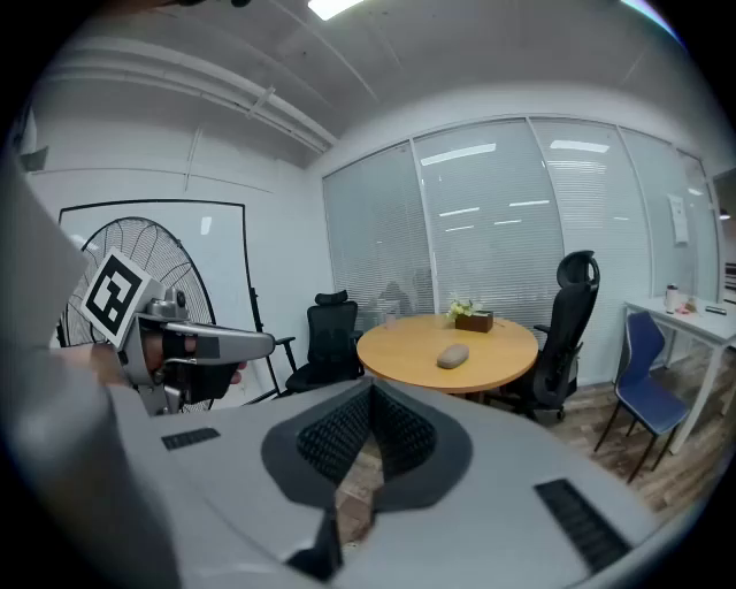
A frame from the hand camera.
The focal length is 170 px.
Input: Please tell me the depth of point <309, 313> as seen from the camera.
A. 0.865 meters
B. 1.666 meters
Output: B
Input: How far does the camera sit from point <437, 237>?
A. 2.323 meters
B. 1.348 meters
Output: B
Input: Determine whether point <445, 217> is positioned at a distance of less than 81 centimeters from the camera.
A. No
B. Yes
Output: A
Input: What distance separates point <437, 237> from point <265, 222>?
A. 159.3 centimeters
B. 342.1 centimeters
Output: A
